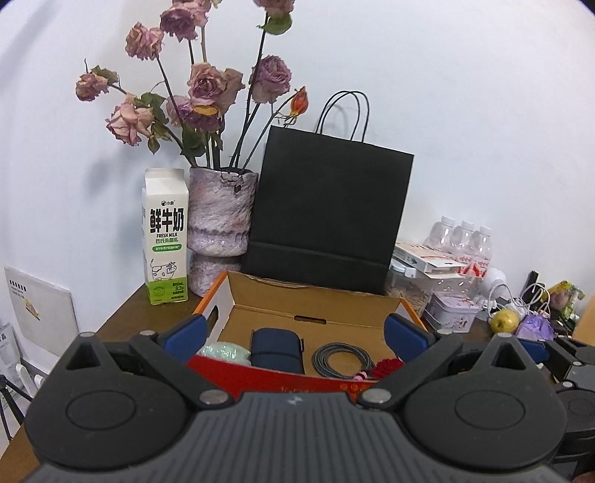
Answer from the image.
- Is the milk carton at pixel (166,190) farther from the left or right edge of the photo?
- Right
- Which half of the photo, right or left, would you crop off to keep the milk carton at pixel (166,190)?
- Right
